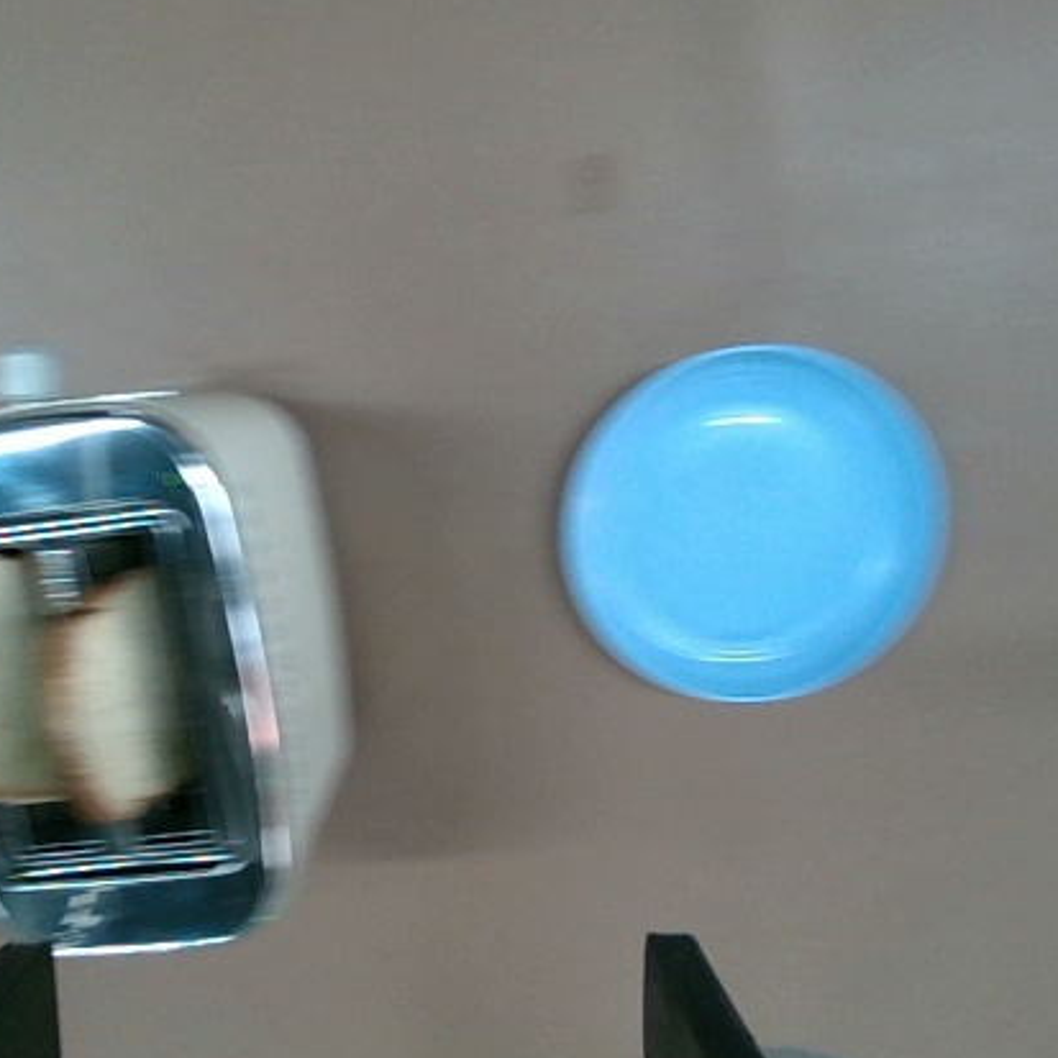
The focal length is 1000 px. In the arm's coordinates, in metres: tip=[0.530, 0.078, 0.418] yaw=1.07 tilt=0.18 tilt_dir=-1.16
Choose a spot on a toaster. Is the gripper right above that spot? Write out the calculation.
Toaster: pixel (283, 626)
Going straight down, the gripper lands at: (484, 524)
Gap right in the image ~ -0.088 m
Gap up in the image ~ -0.025 m
Image right, in the arm's axes = (cos(yaw), sin(yaw)) = (cos(1.07), sin(1.07)) = (0.480, 0.877)
Image up, in the arm's axes = (-sin(yaw), cos(yaw)) = (-0.877, 0.480)
Move = gap right * image right + gap up * image up = -0.088 * (0.480, 0.877) + (-0.025) * (-0.877, 0.480) = (-0.020, -0.089) m
Goal = tip + move = (0.530, 0.078) + (-0.020, -0.089) = (0.510, -0.011) m
Length of the move = sqrt((-0.020)**2 + (-0.089)**2) = 0.091 m
Lined up (within 0.02 m)? 0.091 >= 0.02, so no
